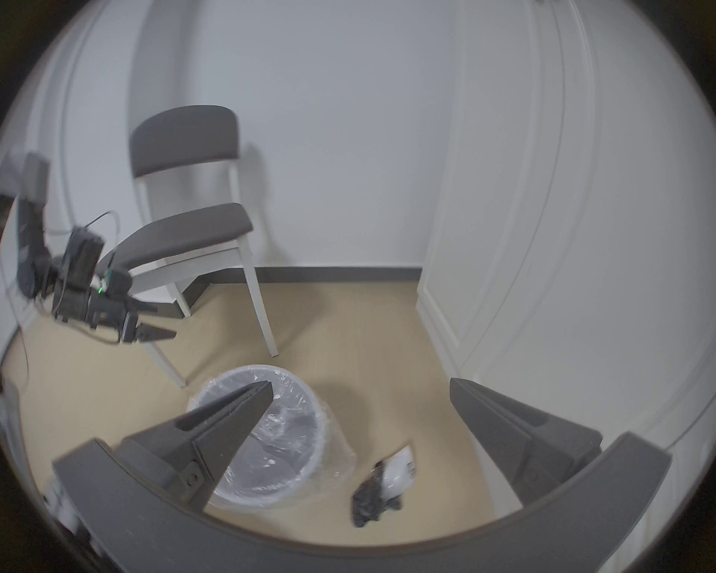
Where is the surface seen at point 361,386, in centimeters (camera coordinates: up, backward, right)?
(-29.9, -54.4, 1.3)

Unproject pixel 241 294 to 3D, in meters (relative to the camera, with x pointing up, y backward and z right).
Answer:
(-0.031, -0.857, -0.569)

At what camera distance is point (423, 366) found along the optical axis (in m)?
0.612

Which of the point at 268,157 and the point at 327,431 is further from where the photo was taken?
the point at 268,157

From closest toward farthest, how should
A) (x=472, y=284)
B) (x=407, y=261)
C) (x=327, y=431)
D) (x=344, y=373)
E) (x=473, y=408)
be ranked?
(x=473, y=408) → (x=327, y=431) → (x=472, y=284) → (x=344, y=373) → (x=407, y=261)

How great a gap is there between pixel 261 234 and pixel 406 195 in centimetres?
67.2

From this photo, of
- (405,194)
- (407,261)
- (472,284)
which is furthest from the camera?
(407,261)

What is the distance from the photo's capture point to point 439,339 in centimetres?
64.1

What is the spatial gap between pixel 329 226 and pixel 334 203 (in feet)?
0.338

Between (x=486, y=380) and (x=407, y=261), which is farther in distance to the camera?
(x=407, y=261)

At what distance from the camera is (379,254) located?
0.929m

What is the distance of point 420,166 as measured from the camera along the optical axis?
710 millimetres

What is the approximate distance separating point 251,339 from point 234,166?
2.076 ft

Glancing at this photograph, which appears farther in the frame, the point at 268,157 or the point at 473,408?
the point at 268,157

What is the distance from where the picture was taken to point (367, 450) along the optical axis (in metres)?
0.392

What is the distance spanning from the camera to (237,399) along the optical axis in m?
0.064

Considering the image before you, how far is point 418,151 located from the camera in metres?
0.673

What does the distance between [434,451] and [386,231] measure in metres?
0.837

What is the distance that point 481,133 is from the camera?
34.1 cm

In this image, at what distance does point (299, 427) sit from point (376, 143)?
90.8 centimetres

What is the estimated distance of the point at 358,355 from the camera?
2.090 feet

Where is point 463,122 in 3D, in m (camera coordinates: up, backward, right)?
(0.467, -0.396, 0.299)

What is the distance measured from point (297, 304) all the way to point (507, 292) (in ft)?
2.491
